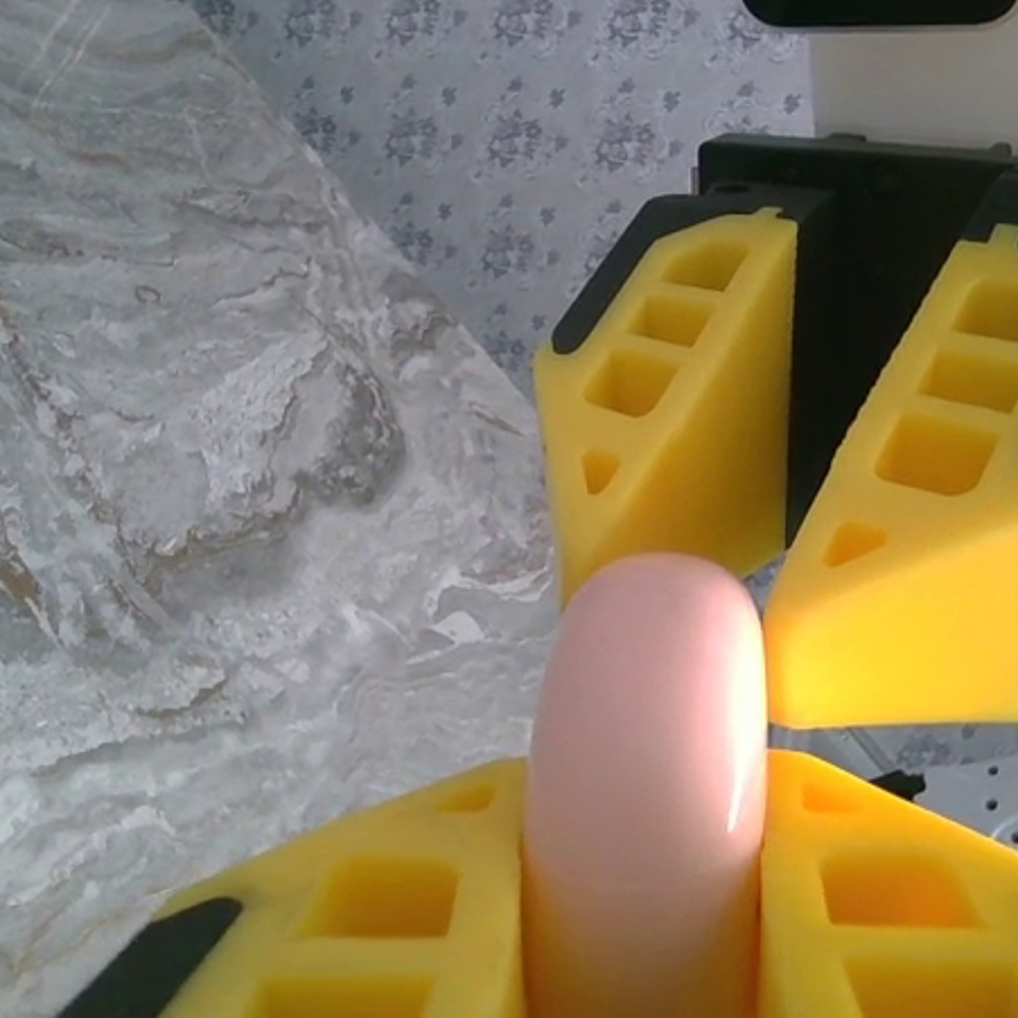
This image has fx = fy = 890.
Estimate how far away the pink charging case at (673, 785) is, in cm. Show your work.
Physical size ~ 1.9 cm
Opposite edges: (527, 785), (766, 785)
Apparent size = 766 - 527 = 239 px
Depth = focal length * physical size / apparent size = 890 * 1.9 / 239 = 7.1 cm
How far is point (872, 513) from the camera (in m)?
0.085
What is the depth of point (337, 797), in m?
0.377
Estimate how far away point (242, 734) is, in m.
0.359
